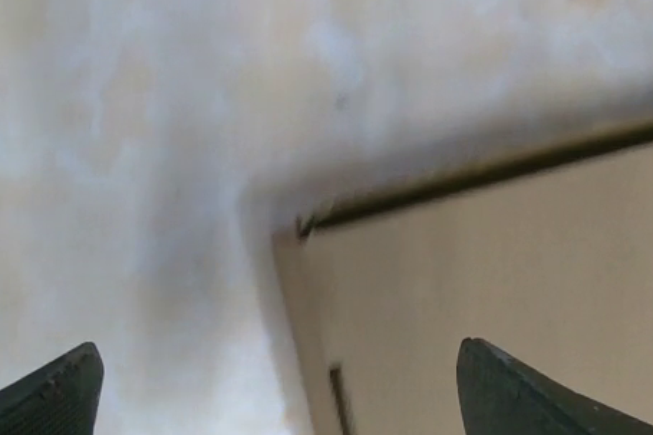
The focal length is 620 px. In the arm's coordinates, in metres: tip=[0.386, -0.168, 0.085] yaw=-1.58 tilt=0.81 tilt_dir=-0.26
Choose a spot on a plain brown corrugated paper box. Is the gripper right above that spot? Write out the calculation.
Plain brown corrugated paper box: at (620, 249)
Where the gripper would land: (234, 312)
Error right in the image ≈ 0.128 m
Error up in the image ≈ 0.022 m
Image right, in the arm's axes = (cos(yaw), sin(yaw)) = (cos(-1.58), sin(-1.58)) = (-0.009, -1.000)
Image up, in the arm's axes = (-sin(yaw), cos(yaw)) = (1.000, -0.009)
Move = error right × image right + error up × image up = 0.128 × (-0.009, -1.000) + 0.022 × (1.000, -0.009) = (0.021, -0.128) m
Goal = tip + move = (0.386, -0.168) + (0.021, -0.128) = (0.407, -0.296) m
Distance to move = √(0.021² + (-0.128)²) = 0.130 m
Lined up (within 0.02 m)? 0.130 ≥ 0.02, so no
